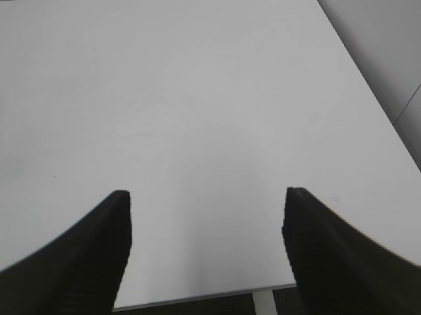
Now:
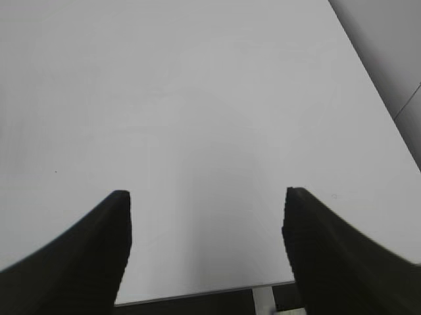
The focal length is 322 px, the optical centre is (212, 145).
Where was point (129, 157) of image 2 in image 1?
[128, 162]
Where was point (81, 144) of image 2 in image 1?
[82, 150]
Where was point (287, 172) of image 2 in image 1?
[286, 176]
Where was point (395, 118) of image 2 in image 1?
[394, 123]
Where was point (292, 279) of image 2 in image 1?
[293, 280]
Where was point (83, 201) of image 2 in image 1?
[82, 206]
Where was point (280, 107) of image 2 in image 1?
[279, 113]
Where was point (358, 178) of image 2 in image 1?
[359, 181]
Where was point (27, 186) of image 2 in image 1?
[27, 191]
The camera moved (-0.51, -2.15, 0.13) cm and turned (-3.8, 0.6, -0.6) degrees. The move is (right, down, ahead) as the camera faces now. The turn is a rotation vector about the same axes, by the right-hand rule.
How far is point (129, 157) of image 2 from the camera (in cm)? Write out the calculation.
Same point in image 1: (128, 162)
Lens distortion: small
Without the rotation = (128, 162) rotated by (3.8, -0.6, 0.6) degrees = (124, 140)
Parallax in y = 140 − 157 = -17 px
Pixels from centre = 140 − 145 = -5 px
Depth = (focal length × move down − pixels from centre × move ahead) / parallax = (322 × (-2.15) − (-5) × 0.13) / (-17) = (-692.3 − (-0.65)) / (-17) = -691.65 / (-17) = 40.7 cm
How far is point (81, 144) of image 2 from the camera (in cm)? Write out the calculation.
Same point in image 1: (82, 150)
Lens distortion: small
Without the rotation = (82, 150) rotated by (3.8, -0.6, 0.6) degrees = (78, 127)
Parallax in y = 127 − 144 = -17 px
Pixels from centre = 127 − 145 = -18 px
Depth = (focal length × move down − pixels from centre × move ahead) / parallax = (322 × (-2.15) − (-18) × 0.13) / (-17) = (-692.3 − (-2.34)) / (-17) = -689.96 / (-17) = 40.6 cm
